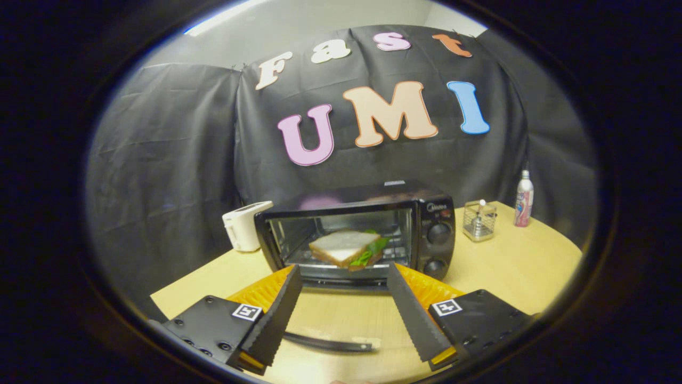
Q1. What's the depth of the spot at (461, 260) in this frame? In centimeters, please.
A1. 32.4 cm.

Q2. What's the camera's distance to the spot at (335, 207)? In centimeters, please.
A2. Approximately 25.4 cm.

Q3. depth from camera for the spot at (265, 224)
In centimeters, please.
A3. I'd estimate 28.9 cm.

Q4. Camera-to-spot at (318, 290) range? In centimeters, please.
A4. Somewhere near 32.2 cm.

